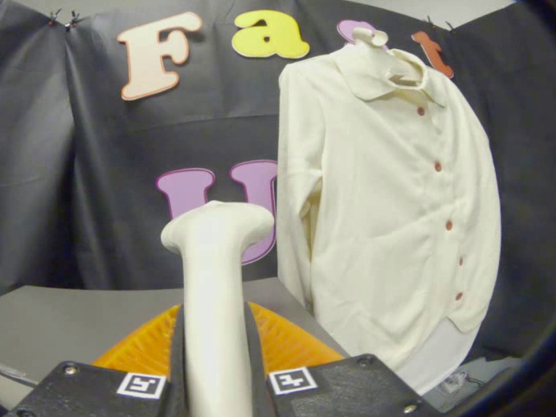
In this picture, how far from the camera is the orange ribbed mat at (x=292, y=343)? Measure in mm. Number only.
102
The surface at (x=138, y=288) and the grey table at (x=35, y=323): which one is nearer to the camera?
grey table at (x=35, y=323)
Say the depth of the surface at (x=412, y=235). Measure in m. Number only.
0.333
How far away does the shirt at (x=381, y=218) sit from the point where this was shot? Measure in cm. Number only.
32.3
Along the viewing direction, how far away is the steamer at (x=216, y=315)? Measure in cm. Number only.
11.5
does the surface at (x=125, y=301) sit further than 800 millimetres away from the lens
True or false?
false
